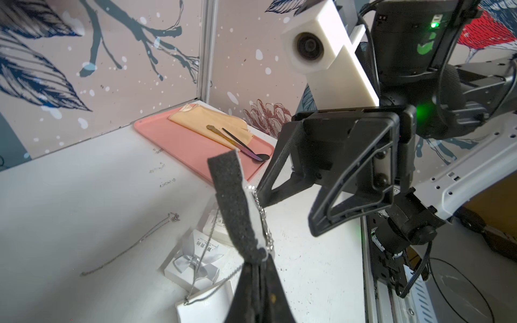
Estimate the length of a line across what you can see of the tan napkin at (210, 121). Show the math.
Real size ~ 28.2 cm
Edge pixels: (181, 108), (250, 140)
Size in the image = sqrt((250 - 181)**2 + (140 - 108)**2) = 76 px
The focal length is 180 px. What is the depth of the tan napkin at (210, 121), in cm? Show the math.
Depth = focal length * real size / size in the image = 180 * 28.2 / 76 = 66.8 cm
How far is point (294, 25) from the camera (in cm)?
11.5
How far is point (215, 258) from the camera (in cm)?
30.5
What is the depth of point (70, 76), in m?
0.41
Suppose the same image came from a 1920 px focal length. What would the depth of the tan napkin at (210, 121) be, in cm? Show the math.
Depth = focal length * real size / size in the image = 1920 * 28.2 / 76 = 712.4 cm
